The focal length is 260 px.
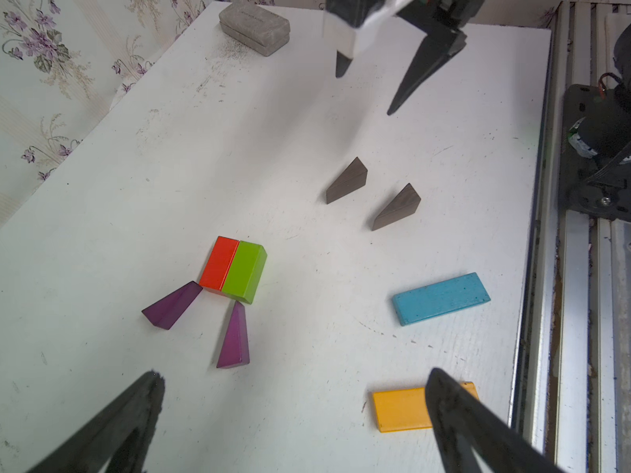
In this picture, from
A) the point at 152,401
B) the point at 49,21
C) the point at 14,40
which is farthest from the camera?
the point at 49,21

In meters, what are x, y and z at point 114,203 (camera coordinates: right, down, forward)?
(-0.309, -0.047, 0.383)

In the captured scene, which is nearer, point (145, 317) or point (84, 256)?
point (145, 317)

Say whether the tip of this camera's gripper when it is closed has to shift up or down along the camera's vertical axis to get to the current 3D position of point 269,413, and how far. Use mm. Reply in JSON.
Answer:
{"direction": "down", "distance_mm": 114}

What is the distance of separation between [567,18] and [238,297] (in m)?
0.68

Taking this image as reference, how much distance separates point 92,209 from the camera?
381mm

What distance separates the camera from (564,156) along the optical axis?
35.7 centimetres

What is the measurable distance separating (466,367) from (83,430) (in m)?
0.30

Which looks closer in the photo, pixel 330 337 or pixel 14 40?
pixel 330 337

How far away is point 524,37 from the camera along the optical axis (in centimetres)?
47.1

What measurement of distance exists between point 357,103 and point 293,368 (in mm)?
376

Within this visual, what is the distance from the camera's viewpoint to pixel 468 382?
26.6 cm

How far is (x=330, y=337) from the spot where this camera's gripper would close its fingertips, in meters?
0.20

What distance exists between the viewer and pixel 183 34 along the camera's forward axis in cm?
57.7

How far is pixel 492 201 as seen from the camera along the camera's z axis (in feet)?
1.13

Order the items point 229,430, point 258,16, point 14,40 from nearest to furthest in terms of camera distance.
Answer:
point 229,430, point 14,40, point 258,16

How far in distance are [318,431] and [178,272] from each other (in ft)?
0.76

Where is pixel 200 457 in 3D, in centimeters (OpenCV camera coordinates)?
(-11.0, 19.8, 24.8)

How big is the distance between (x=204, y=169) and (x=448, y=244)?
0.35 m

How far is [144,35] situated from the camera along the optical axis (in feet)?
1.79

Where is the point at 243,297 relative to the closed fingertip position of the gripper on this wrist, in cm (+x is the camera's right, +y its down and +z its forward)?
(-7.1, 1.3, 18.7)

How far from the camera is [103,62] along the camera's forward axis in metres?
0.48

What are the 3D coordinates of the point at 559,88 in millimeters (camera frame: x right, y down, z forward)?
(352, -202, 414)

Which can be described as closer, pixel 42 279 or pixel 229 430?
pixel 229 430

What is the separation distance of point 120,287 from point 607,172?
1.966ft

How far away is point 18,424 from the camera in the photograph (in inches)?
10.43

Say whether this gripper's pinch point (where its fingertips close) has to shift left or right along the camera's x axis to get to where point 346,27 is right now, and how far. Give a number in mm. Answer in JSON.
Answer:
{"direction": "right", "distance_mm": 28}
